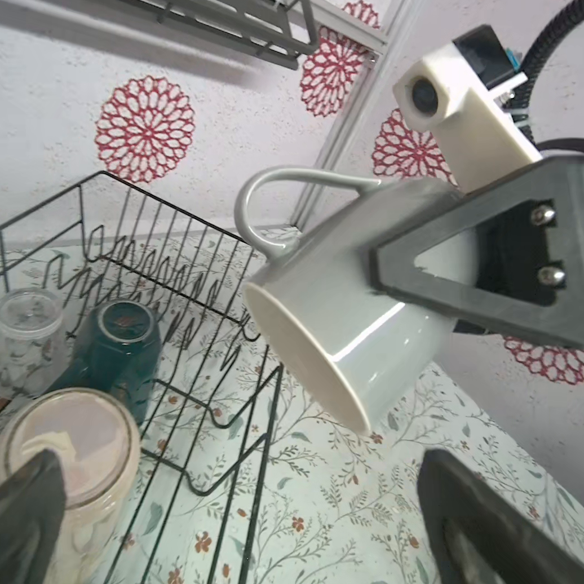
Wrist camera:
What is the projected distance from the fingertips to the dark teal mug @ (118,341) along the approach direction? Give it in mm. 180 mm.
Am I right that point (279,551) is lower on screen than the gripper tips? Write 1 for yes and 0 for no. 1.
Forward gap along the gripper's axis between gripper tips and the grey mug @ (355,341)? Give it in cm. 4 cm.
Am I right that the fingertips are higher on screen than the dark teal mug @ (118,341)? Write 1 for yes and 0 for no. 0.
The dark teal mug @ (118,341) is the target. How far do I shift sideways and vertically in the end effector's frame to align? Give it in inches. Left 4 in / down 4 in.
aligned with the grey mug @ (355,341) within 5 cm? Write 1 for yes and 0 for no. 1
